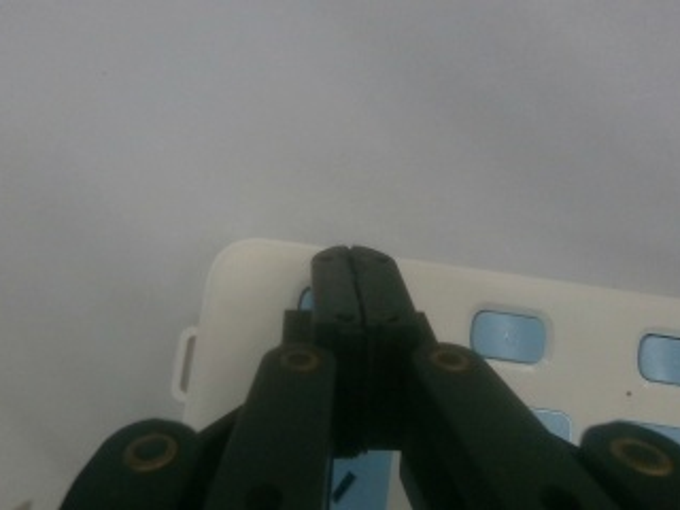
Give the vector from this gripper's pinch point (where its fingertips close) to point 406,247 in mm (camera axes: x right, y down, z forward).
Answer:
(20, -9, 34)

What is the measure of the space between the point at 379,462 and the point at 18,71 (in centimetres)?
15.9

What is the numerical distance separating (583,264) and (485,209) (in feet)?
0.117

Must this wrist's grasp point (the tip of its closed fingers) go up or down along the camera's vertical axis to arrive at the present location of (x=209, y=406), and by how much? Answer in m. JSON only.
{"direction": "down", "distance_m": 0.029}

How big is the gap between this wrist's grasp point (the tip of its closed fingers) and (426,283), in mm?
20

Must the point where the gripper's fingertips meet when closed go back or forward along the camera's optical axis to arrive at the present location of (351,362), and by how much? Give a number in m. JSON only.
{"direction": "back", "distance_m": 0.035}

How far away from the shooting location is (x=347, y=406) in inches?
3.10

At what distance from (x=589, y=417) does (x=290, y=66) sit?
0.131 m

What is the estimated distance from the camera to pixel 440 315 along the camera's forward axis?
11.4 cm

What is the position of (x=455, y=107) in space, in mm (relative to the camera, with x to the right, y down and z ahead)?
(38, -49, 155)

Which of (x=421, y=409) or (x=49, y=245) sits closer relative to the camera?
(x=421, y=409)

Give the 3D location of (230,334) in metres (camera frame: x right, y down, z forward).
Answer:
(-0.026, 0.019, 0.109)

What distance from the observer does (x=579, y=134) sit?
0.158 m

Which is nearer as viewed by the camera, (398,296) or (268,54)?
(398,296)

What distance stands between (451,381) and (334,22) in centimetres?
13.0

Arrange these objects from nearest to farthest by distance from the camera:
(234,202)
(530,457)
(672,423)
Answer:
(530,457) < (672,423) < (234,202)

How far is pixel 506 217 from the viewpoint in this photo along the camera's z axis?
5.98 inches

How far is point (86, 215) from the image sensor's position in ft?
0.450

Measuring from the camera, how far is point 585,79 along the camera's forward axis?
0.161m

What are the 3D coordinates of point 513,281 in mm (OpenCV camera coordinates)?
(43, 7, 117)

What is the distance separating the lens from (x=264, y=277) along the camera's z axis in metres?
0.111

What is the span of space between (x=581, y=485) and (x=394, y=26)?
0.147m

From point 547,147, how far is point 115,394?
6.15 inches

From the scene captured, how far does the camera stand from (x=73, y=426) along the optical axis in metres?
0.129

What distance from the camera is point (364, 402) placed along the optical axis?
7.9 cm

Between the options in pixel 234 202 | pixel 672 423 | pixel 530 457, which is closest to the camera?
pixel 530 457

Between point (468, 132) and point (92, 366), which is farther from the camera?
point (468, 132)
